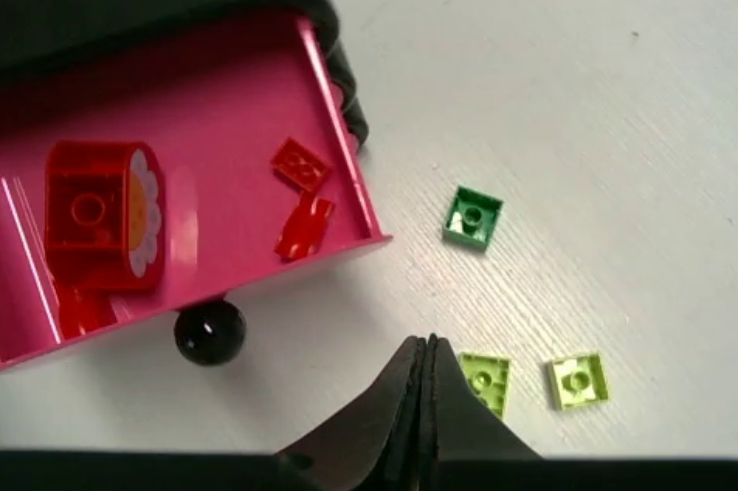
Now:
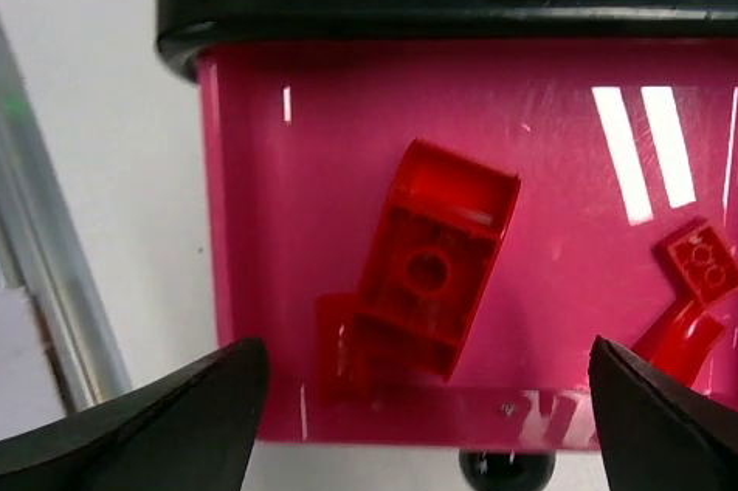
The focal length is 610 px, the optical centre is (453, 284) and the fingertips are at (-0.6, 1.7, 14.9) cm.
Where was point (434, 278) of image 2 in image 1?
[94, 212]
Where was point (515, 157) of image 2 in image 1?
[161, 141]
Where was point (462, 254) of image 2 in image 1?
[107, 191]
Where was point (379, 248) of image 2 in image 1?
[51, 205]
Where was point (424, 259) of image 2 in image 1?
[83, 202]
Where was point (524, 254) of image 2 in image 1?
[201, 196]
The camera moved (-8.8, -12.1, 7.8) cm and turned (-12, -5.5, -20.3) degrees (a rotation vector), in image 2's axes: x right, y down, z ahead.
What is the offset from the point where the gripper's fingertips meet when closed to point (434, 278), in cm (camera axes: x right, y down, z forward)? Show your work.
Same point in image 1: (94, 212)
Lens distortion: small
Corrected for the turn = (94, 212) rotated by (12, 5.5, 20.3) degrees = (217, -29)
Parallax in y = -29 − 278 = -307 px
Pixels from centre = -29 − 284 = -313 px
Depth = (focal length × move down − pixels from centre × move ahead) ÷ parallax = (610 × (-12.1) − (-313) × 7.8) ÷ (-307) = (-7381 − (-2441.4)) ÷ (-307) = -4939.6 ÷ (-307) = 16.1 cm
Right of the camera = (x − centre x) × depth ÷ focal length = (434 − 453) × 16.1 ÷ 610 = -0.5 cm
Down from the camera = (y − centre y) × depth ÷ focal length = (278 − 284) × 16.1 ÷ 610 = -0.2 cm
Offset = (right, down, depth) − fingertips = (-0.5, -0.2, 16.1) − (-0.6, 1.7, 14.9) = (0.1, -1.9, 1.2) cm
Between the fingers? no
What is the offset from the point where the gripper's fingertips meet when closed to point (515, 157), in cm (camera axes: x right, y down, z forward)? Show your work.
Same point in image 1: (161, 141)
Lens distortion: small
Corrected for the turn = (161, 141) rotated by (12, 5.5, 20.3) degrees = (299, -83)
Parallax in y = -83 − 157 = -240 px
Pixels from centre = -83 − 284 = -367 px
Depth = (focal length × move down − pixels from centre × move ahead) ÷ parallax = (610 × (-12.1) − (-367) × 7.8) ÷ (-240) = (-7381 − (-2862.6)) ÷ (-240) = -4518.4 ÷ (-240) = 18.8 cm
Right of the camera = (x − centre x) × depth ÷ focal length = (515 − 453) × 18.8 ÷ 610 = 1.9 cm
Down from the camera = (y − centre y) × depth ÷ focal length = (157 − 284) × 18.8 ÷ 610 = -3.9 cm
Offset = (right, down, depth) − fingertips = (1.9, -3.9, 18.8) − (-0.6, 1.7, 14.9) = (2.5, -5.6, 3.9) cm
Between the fingers? no
